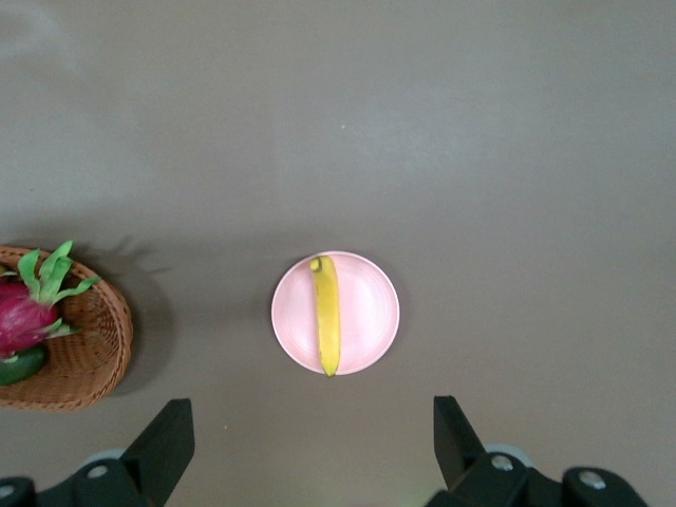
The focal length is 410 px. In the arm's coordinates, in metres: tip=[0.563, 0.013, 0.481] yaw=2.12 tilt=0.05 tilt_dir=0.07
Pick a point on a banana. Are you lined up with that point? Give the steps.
Banana: pixel (322, 266)
Where the gripper would land: (337, 245)
Offset right in the image: about -0.018 m
Offset up in the image: about -0.020 m
Image right, in the arm's axes = (cos(yaw), sin(yaw)) = (cos(2.12), sin(2.12)) = (-0.522, 0.853)
Image up, in the arm's axes = (-sin(yaw), cos(yaw)) = (-0.853, -0.522)
Move = offset right * image right + offset up * image up = -0.018 * (-0.522, 0.853) + (-0.020) * (-0.853, -0.522) = (0.026, -0.005) m
New position = tip + move = (0.563, 0.013) + (0.026, -0.005) = (0.589, 0.008) m
Distance to move = sqrt(0.026^2 + (-0.005)^2) = 0.026 m
Lined up (within 0.02 m)? 0.026 >= 0.02, so no
